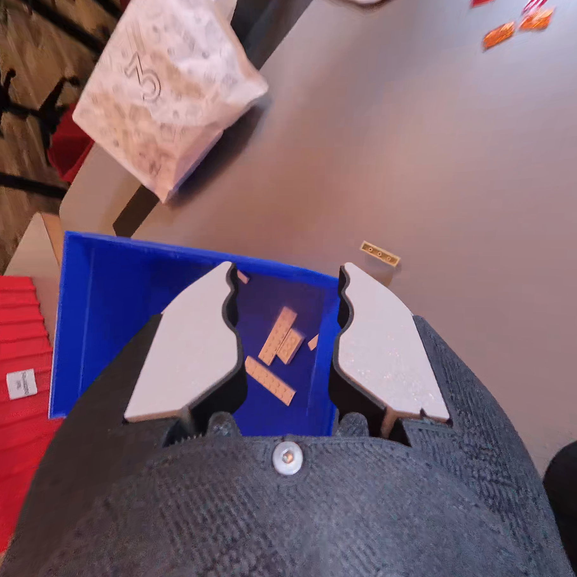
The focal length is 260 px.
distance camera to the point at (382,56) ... 9 in
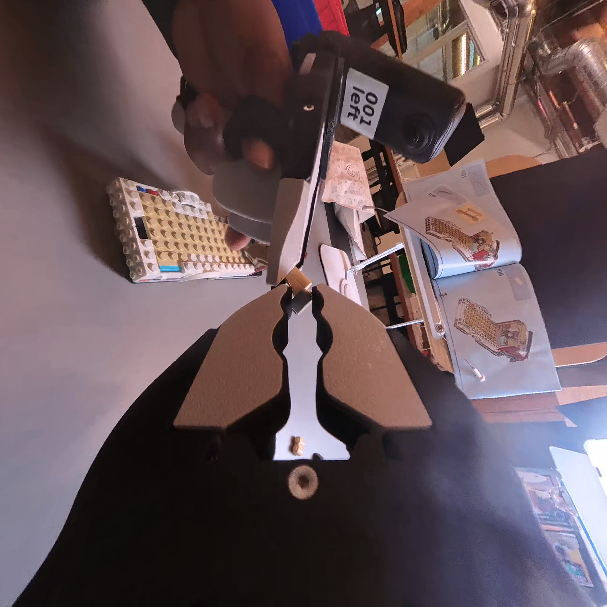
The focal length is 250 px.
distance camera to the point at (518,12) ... 116 in
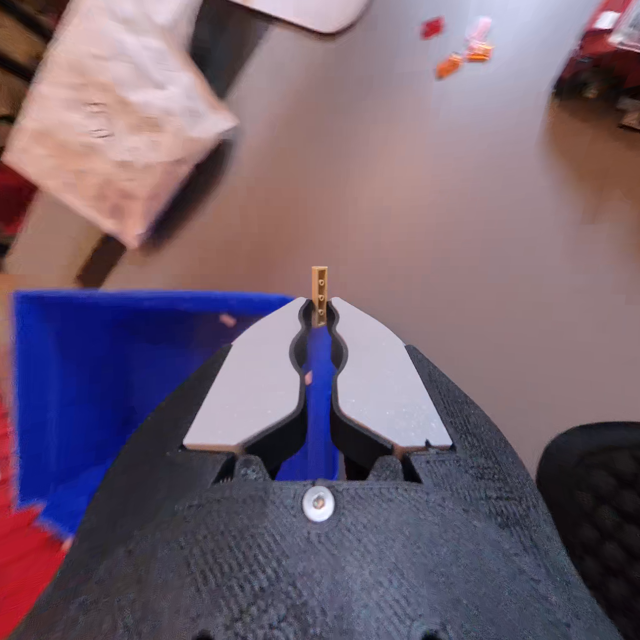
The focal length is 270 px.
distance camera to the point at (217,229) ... 11 in
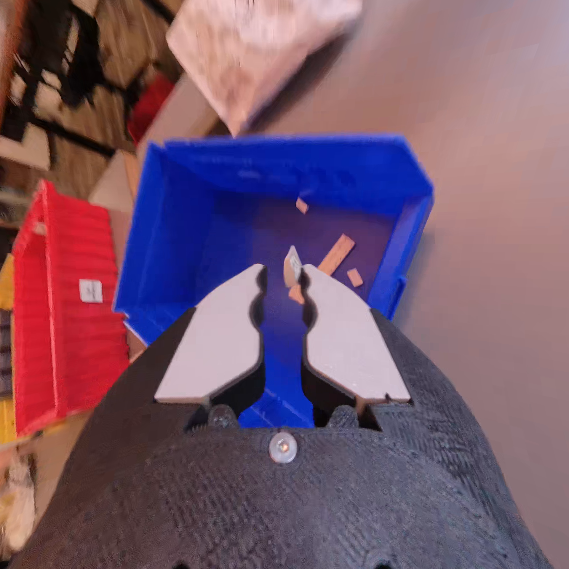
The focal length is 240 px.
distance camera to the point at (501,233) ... 7 in
